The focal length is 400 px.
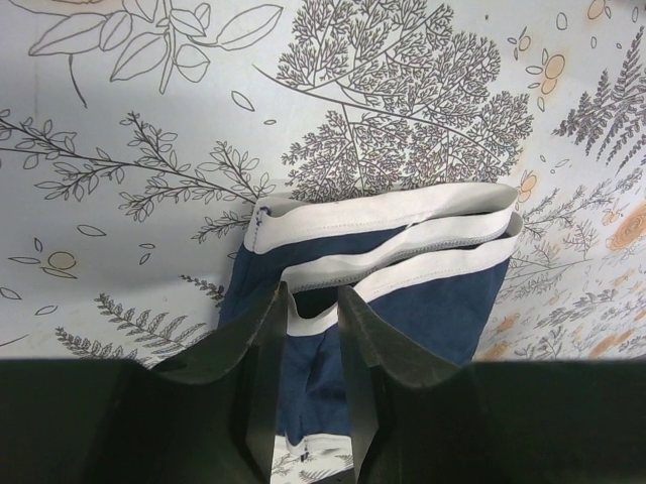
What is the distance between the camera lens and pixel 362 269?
0.170 m

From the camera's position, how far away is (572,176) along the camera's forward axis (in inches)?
8.58

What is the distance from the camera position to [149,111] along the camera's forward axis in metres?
0.111

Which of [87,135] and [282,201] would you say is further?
[282,201]

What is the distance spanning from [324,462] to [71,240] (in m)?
0.263

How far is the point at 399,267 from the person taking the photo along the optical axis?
0.175m

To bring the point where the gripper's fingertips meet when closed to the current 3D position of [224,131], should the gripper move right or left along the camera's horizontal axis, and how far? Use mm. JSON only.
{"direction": "left", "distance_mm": 27}

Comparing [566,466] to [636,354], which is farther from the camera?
[636,354]

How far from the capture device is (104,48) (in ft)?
0.322

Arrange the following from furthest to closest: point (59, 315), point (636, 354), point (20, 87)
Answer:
1. point (636, 354)
2. point (59, 315)
3. point (20, 87)

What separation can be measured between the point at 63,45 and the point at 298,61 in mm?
62

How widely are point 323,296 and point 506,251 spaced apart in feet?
0.315

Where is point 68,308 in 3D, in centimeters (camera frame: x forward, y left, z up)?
(13.6, 8.6, -2.2)

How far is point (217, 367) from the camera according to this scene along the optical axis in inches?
2.85

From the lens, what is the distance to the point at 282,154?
0.445 feet

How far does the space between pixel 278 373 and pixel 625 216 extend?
0.924 ft

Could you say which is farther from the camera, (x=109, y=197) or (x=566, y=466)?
(x=109, y=197)

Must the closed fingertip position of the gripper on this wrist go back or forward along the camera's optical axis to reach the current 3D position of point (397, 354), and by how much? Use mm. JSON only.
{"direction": "back", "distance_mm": 68}

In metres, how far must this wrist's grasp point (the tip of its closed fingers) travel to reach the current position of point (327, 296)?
0.023

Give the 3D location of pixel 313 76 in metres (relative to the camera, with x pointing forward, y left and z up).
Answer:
(0.124, 0.001, 0.053)

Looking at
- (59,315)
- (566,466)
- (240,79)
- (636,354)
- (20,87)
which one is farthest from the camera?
(636,354)

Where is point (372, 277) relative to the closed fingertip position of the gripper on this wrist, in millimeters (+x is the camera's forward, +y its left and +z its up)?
(23, -26, 4)

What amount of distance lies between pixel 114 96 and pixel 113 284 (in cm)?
6.5

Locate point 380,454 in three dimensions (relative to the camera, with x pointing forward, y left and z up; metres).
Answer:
(0.067, -0.011, -0.036)

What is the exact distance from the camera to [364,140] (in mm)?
147

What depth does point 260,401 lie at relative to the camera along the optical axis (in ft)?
0.280

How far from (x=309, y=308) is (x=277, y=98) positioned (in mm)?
86
